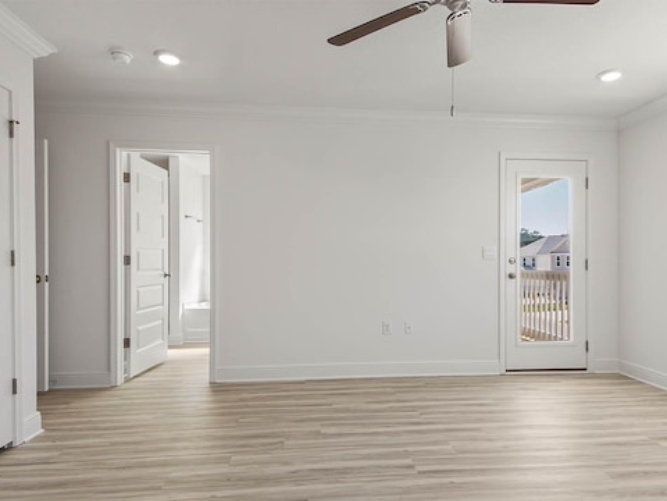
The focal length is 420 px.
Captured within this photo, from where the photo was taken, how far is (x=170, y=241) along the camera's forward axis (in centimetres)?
569

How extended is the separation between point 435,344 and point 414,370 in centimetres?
32

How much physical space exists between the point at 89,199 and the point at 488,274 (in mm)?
3659

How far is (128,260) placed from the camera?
3.89 meters

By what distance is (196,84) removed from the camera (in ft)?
10.9

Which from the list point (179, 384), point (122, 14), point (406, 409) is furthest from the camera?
point (179, 384)

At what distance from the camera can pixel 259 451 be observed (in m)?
2.41

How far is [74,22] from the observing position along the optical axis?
2.49 metres

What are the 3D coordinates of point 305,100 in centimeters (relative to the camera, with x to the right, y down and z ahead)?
(-24, -130, 366)

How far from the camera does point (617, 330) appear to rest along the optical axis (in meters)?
3.96

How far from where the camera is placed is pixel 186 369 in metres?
4.26

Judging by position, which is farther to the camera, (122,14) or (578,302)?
(578,302)

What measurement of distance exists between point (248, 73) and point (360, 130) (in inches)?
46.7

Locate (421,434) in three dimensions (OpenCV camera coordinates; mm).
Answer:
(552, 1142, 2563)

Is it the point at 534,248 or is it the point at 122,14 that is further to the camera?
the point at 534,248

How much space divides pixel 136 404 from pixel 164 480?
1.31 meters

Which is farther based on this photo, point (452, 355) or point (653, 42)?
point (452, 355)

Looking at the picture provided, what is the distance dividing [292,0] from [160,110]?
6.64 ft

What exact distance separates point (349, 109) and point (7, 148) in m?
2.50

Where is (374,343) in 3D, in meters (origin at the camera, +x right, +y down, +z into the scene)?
(0.39, 0.86, 3.89)

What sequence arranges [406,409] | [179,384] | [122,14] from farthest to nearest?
[179,384] → [406,409] → [122,14]

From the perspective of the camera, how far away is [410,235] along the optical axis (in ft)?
12.8

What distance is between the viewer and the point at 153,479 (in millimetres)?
2147
